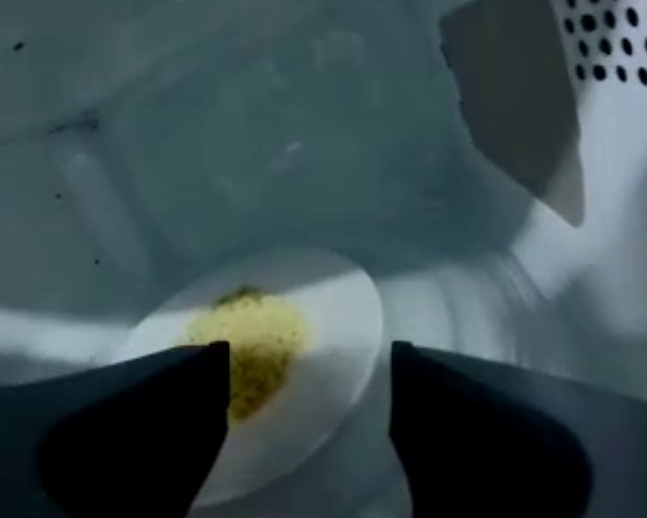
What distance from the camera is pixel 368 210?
261 millimetres

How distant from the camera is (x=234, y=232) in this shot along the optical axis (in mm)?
289

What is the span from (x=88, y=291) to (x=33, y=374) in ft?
0.26

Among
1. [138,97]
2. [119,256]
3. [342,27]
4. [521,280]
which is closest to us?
[521,280]

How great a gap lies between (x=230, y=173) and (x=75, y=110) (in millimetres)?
139

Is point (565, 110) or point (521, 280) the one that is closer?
point (565, 110)

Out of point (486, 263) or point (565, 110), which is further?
point (486, 263)

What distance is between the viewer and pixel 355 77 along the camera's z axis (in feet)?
0.68

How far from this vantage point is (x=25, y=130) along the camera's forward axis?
0.17 m

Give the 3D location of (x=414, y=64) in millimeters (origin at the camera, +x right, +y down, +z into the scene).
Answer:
(65, -131, 196)

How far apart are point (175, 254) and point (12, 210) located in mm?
148

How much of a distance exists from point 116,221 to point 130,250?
0.092 feet

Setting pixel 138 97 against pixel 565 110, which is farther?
pixel 138 97

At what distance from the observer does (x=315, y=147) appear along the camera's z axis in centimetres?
24.1

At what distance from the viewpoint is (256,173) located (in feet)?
0.84

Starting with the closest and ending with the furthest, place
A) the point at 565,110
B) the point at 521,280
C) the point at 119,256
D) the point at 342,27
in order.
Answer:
the point at 565,110 < the point at 521,280 < the point at 342,27 < the point at 119,256

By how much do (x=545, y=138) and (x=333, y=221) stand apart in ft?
0.65

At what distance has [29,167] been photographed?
18.9 centimetres

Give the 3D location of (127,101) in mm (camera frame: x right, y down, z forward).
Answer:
(-164, -124, 225)

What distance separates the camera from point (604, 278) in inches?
2.92

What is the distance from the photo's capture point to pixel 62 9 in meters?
0.10

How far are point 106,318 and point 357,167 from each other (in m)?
0.23

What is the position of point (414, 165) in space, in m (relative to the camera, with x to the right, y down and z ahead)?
(0.070, -0.069, 0.239)
